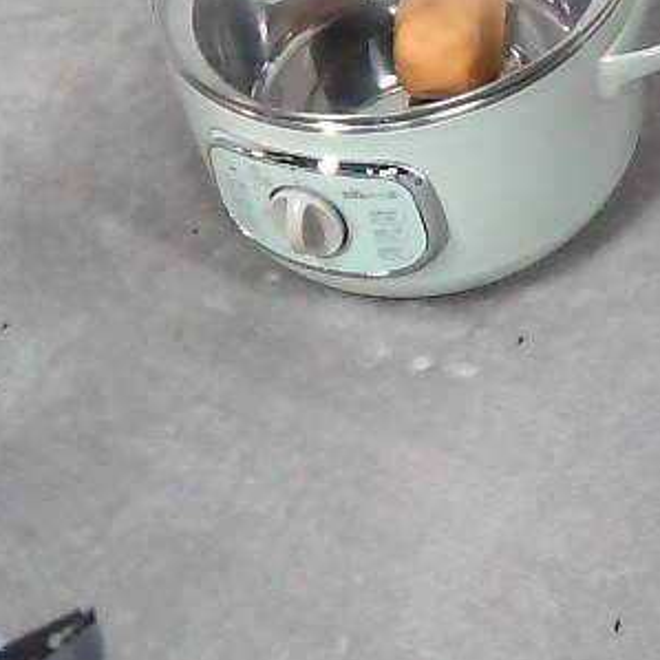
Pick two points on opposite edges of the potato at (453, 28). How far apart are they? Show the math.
True size ≈ 5.7 cm
Edge pixels: (396, 28), (504, 28)
Apparent size = 504 - 396 = 108 px
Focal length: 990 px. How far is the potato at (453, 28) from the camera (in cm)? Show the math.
Distance from the camera = focal length * true size / apparent size = 990 * 5.7 / 108 = 52.2 cm
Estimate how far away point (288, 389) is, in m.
0.530
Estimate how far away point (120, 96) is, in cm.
66.1
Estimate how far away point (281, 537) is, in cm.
48.6
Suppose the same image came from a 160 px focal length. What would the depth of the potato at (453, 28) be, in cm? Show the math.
Distance from the camera = focal length * true size / apparent size = 160 * 5.7 / 108 = 8.4 cm
